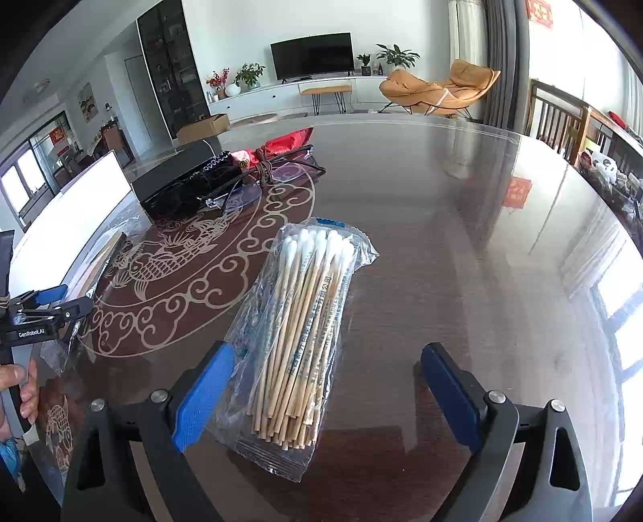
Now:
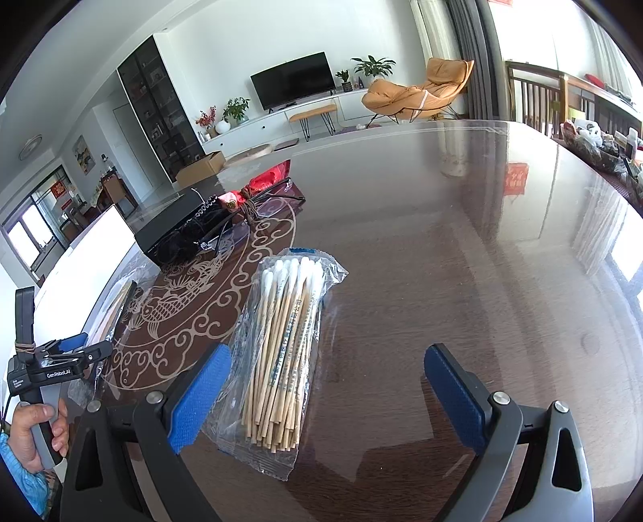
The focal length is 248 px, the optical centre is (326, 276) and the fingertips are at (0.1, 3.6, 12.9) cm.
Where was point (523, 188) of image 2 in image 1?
[523, 203]
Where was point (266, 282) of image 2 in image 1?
[289, 251]
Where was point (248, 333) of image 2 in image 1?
[263, 308]
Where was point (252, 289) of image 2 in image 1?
[269, 257]
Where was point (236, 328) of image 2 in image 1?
[244, 299]
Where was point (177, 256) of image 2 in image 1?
[178, 210]
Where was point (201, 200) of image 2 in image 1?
[212, 154]
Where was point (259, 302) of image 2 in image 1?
[279, 274]
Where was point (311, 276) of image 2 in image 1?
[340, 252]
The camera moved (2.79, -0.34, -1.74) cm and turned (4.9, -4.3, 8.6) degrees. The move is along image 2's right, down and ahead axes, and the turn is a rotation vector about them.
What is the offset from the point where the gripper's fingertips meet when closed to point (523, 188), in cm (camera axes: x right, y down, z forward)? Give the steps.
Same point in image 1: (523, 203)
Lens distortion: too large to triangulate
Depth by eye ≈ 19.3 cm
Right of the camera ≈ 21.5 cm
Down from the camera ≈ -9.5 cm
Offset = (right, down, depth) - fingertips = (21.5, -9.5, 19.3) - (0.1, 3.6, 12.9) = (21.4, -13.1, 6.4) cm
Between the fingers? no
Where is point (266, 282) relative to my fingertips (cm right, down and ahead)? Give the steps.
Same point in image 1: (289, 251)
Lens distortion: small
Without the rotation = (289, 251) rotated by (-4.9, 4.3, -8.6) degrees = (306, 277)
Parallax in x = 306 - 266 = 40 px
Pixels from centre = 306 - 326 = -20 px
Depth = (focal length · move right - pixels from centre · move ahead) / parallax = (248 · 2.79 - (-20) · (-1.74)) / 40 = (691.92 - 34.8) / 40 = 657.12 / 40 = 16.4 cm
Right of the camera = (x - centre x) · depth / focal length = (266 - 326) · 16.4 / 248 = -4.0 cm
Down from the camera = (y - centre y) · depth / focal length = (282 - 276) · 16.4 / 248 = 0.4 cm
Offset = (right, down, depth) - fingertips = (-4.0, 0.4, 16.4) - (0.1, 3.6, 12.9) = (-4.1, -3.2, 3.5) cm
Between the fingers? no
